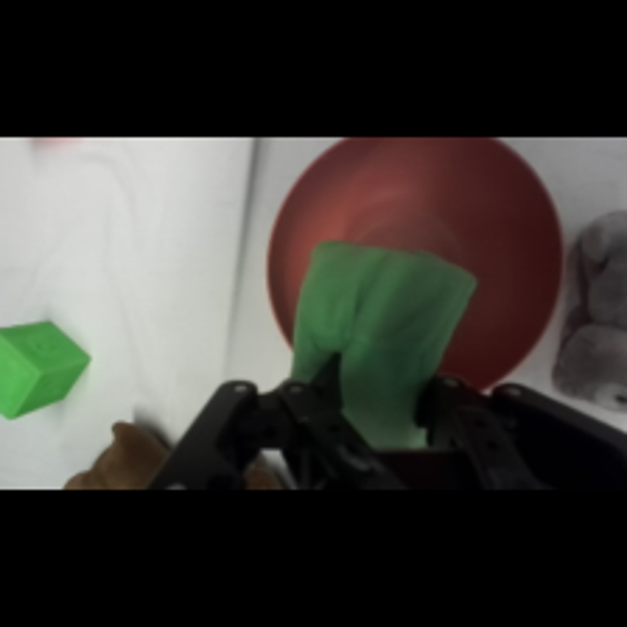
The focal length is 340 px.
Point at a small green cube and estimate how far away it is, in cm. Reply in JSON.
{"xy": [37, 368], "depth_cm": 27.2}
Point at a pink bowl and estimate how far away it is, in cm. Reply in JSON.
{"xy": [491, 239], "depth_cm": 22.9}
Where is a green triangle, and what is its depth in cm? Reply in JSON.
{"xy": [382, 328], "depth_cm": 13.1}
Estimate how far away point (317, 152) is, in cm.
26.5
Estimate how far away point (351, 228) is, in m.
0.257
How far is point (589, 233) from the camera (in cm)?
21.7
